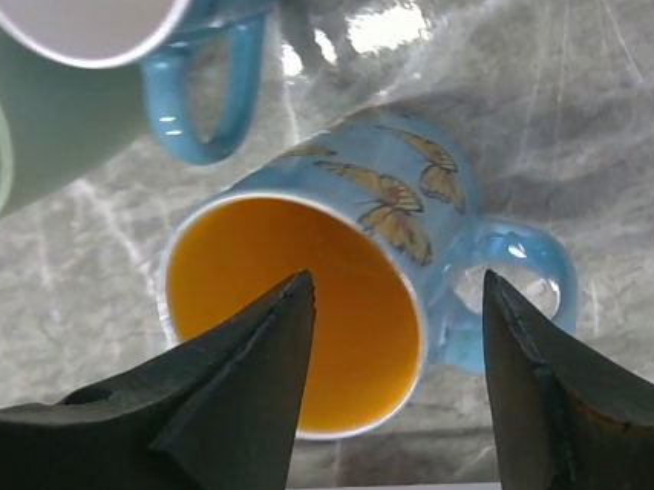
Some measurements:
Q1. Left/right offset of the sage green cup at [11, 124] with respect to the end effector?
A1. left by 12.3 cm

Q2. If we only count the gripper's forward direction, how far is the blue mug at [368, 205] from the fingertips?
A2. 3.0 cm

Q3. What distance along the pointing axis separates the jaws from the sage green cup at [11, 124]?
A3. 6.0 cm

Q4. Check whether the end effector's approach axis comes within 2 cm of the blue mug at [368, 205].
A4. yes

